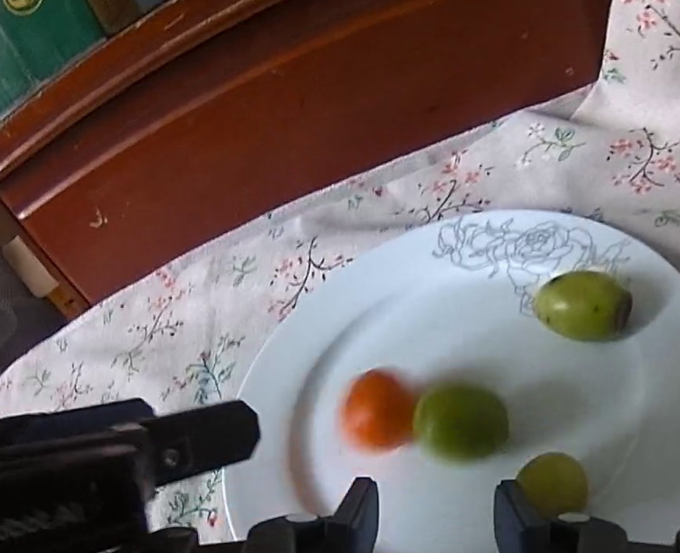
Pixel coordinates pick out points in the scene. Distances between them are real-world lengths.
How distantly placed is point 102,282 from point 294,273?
17.2cm

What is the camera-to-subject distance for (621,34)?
0.27 metres

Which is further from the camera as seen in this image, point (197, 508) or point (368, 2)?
point (368, 2)

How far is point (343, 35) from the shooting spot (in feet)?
1.00

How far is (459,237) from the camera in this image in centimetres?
27.9

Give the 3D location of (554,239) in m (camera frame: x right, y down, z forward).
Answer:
(0.096, -0.018, 0.249)

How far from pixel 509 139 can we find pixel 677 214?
11.7 centimetres

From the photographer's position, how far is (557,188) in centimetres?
28.8

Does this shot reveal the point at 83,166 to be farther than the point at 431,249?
Yes

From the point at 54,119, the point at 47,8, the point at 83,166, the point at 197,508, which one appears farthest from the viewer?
the point at 83,166

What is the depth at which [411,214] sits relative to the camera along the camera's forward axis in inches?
13.07

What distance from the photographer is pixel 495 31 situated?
0.996 ft

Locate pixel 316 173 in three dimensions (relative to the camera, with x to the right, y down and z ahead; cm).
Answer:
(-1.6, -6.6, 36.6)

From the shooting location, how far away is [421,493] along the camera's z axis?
19.8 centimetres

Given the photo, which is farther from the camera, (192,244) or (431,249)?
(192,244)

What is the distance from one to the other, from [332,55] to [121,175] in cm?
15.3

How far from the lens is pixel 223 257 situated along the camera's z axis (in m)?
0.38

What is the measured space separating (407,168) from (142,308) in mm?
206

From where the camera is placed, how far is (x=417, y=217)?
0.33m

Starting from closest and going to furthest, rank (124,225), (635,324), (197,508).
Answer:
1. (635,324)
2. (197,508)
3. (124,225)

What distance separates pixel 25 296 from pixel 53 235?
245 mm

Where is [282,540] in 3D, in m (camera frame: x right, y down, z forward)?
(-0.010, 0.042, 0.087)

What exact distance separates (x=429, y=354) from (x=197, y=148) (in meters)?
0.20
